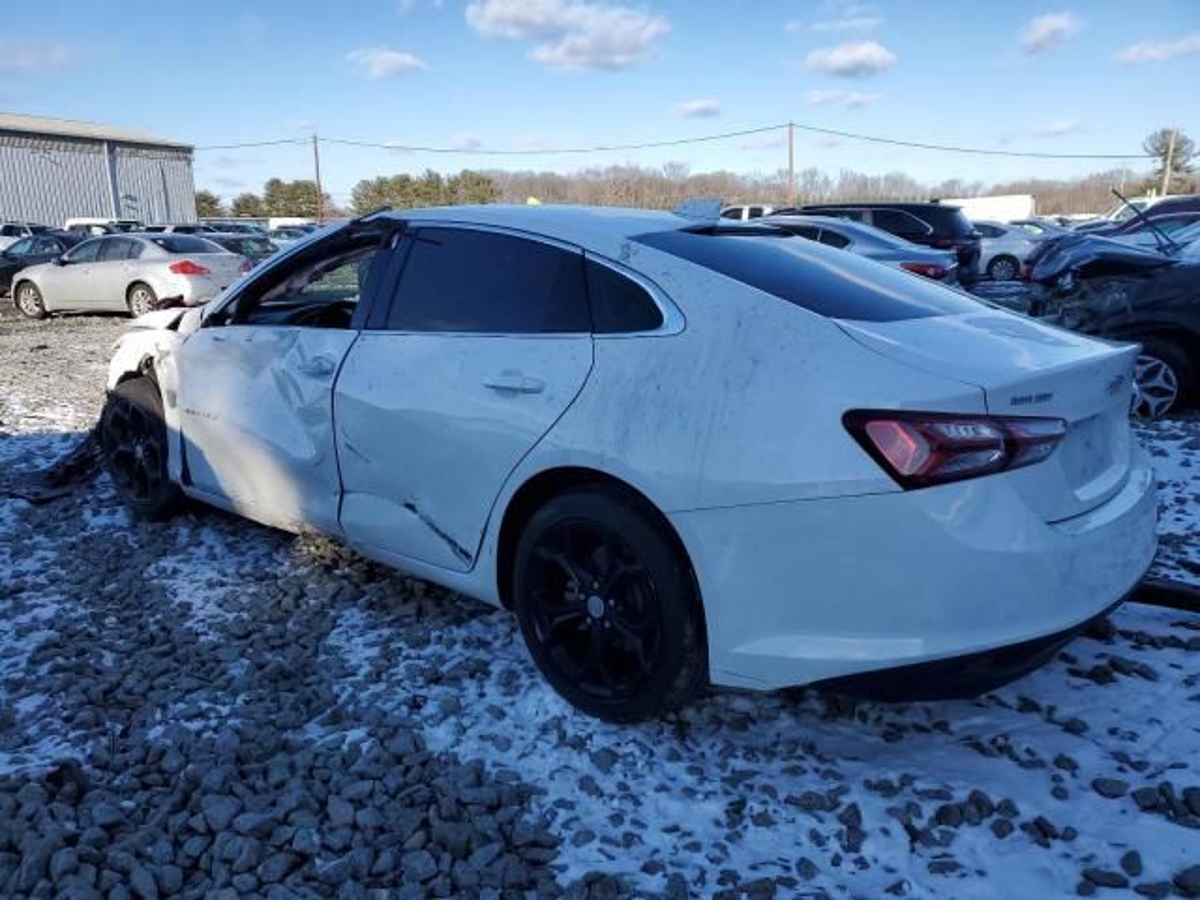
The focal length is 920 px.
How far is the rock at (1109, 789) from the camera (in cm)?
252.1
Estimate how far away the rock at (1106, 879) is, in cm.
221.1
